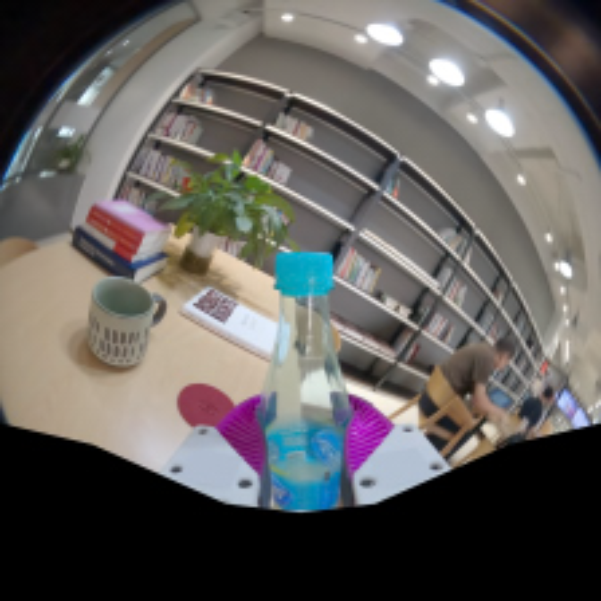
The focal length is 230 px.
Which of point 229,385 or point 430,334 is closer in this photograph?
point 229,385

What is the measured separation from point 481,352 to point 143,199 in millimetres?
3040

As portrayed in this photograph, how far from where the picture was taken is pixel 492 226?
2140mm

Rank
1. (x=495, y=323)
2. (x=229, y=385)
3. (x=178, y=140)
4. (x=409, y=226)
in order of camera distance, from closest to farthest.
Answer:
(x=229, y=385), (x=178, y=140), (x=409, y=226), (x=495, y=323)

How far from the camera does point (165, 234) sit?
0.484 meters

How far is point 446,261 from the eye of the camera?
217.7 centimetres

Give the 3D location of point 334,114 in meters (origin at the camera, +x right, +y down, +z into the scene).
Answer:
(0.270, -1.545, 1.473)

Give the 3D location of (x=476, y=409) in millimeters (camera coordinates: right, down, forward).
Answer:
(1173, 735, 1096)

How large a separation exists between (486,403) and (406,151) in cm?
235.0

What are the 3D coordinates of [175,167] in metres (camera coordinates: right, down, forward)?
(-1.115, -1.170, 1.607)

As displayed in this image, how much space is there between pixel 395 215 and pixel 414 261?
51.0 cm

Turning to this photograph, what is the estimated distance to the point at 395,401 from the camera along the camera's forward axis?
2327mm

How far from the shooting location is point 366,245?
2114 mm

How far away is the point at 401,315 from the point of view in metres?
2.055

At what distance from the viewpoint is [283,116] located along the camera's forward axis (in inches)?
60.88

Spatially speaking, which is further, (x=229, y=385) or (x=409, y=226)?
(x=409, y=226)

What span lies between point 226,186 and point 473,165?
2.976m

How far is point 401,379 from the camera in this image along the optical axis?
273.6 centimetres

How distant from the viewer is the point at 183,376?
30.2 centimetres

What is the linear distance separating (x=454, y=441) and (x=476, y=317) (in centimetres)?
201.6

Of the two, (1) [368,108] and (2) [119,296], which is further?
(1) [368,108]

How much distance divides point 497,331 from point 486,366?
2.081m

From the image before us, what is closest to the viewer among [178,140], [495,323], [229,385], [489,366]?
[229,385]
